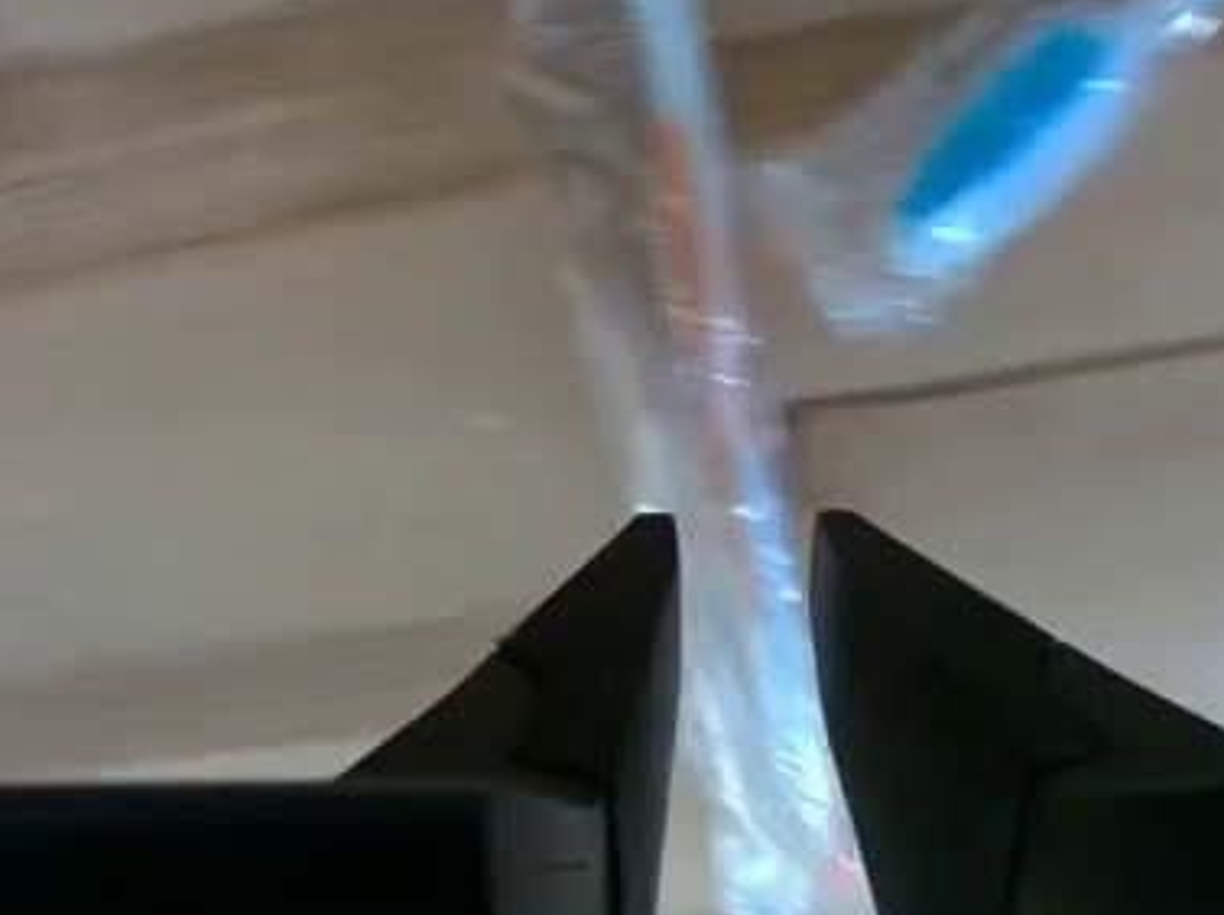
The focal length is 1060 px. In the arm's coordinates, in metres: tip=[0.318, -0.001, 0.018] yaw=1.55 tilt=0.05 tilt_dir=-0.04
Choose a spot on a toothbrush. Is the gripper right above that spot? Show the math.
Toothbrush: pixel (689, 300)
Spot straight below the gripper: (752, 457)
Offset right in the image ≈ -0.007 m
Offset up in the image ≈ 0.021 m
Image right, in the arm's axes = (cos(yaw), sin(yaw)) = (cos(1.55), sin(1.55)) = (0.021, 1.000)
Image up, in the arm's axes = (-sin(yaw), cos(yaw)) = (-1.000, 0.021)
Move = offset right × image right + offset up × image up = -0.007 × (0.021, 1.000) + 0.021 × (-1.000, 0.021) = (-0.021, -0.007) m
New position = tip + move = (0.318, -0.001) + (-0.021, -0.007) = (0.297, -0.008) m
Distance to move = √((-0.021)² + (-0.007)²) = 0.022 m
Lined up (within 0.02 m)? 0.022 ≥ 0.02, so no
